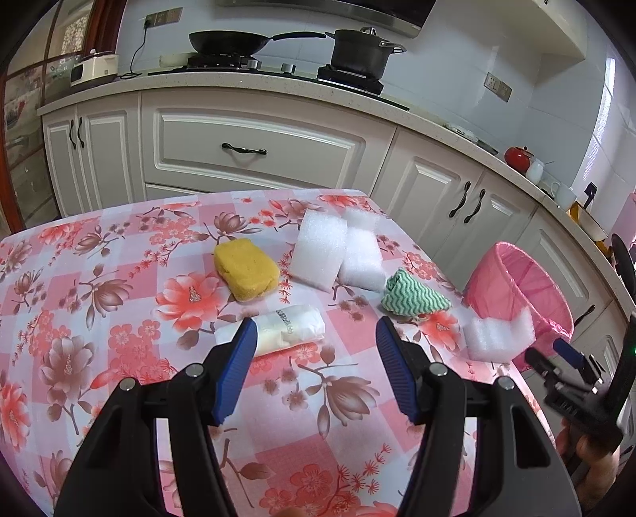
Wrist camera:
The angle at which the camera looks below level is 40°.
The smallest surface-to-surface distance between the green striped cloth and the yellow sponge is 113 mm.
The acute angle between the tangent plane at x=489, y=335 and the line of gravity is 75°.
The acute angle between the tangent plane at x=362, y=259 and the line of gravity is 73°.
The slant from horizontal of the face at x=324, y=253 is 63°.
